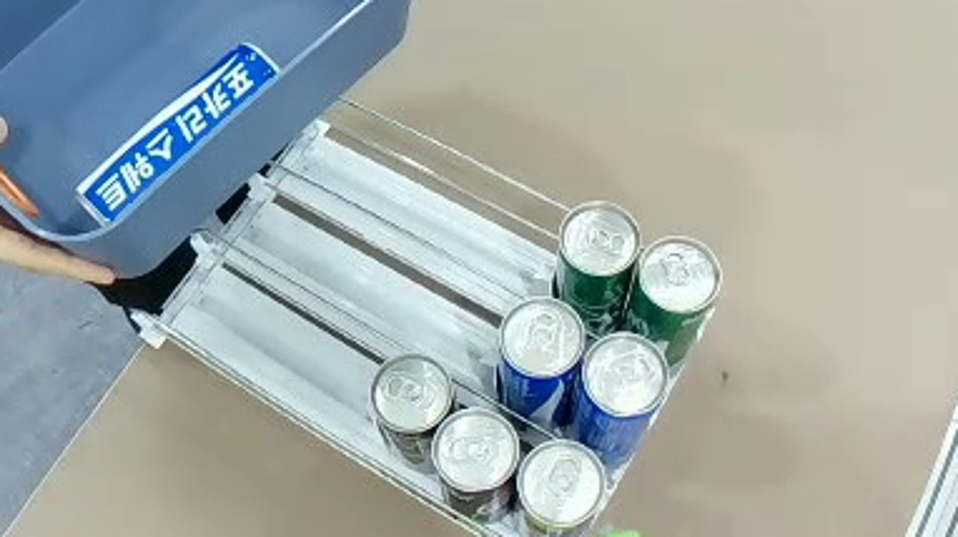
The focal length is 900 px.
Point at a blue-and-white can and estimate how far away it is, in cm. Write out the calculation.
Pixel: (540, 332)
Edge pixels: (500, 351), (575, 370)
Size in pixels = sqrt((575 - 500)^2 + (370 - 351)^2) = 77 px
Real size ≈ 4.6 cm
Depth = focal length * real size / size in pixels = 900 * 4.6 / 77 = 53.8 cm
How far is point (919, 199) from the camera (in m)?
0.67
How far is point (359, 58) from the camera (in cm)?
52.7
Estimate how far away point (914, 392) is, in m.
0.60
